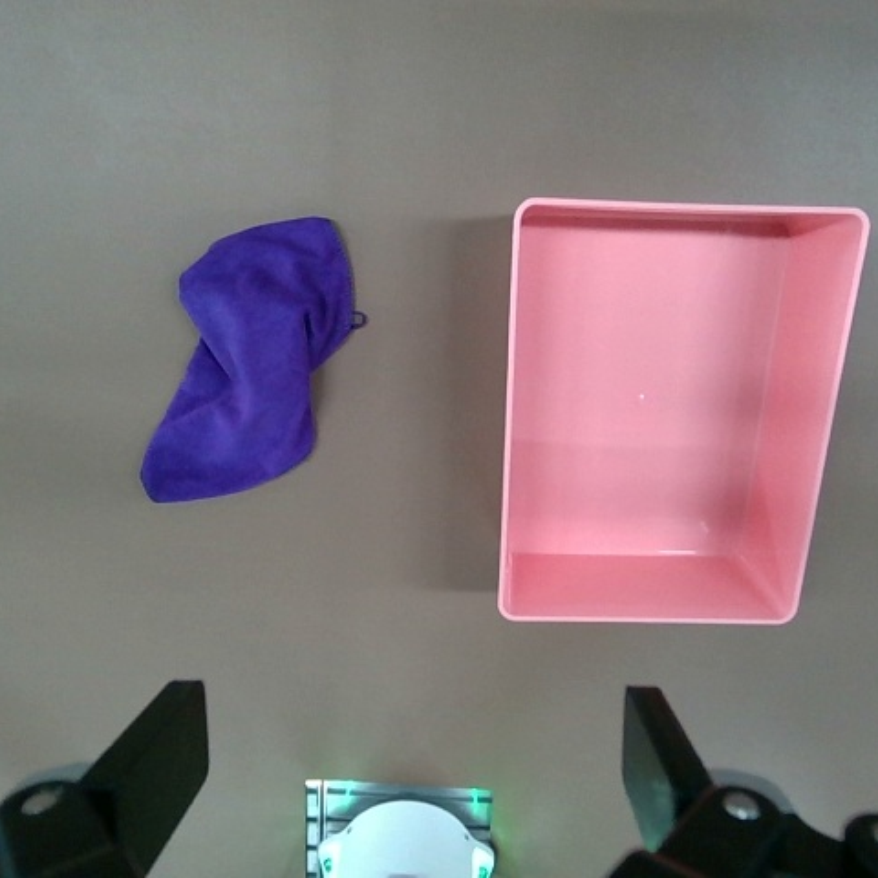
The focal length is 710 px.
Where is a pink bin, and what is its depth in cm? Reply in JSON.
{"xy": [677, 330], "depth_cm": 59.2}
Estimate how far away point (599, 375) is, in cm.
60.3
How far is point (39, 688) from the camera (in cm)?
70.8
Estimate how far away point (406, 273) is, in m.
0.58
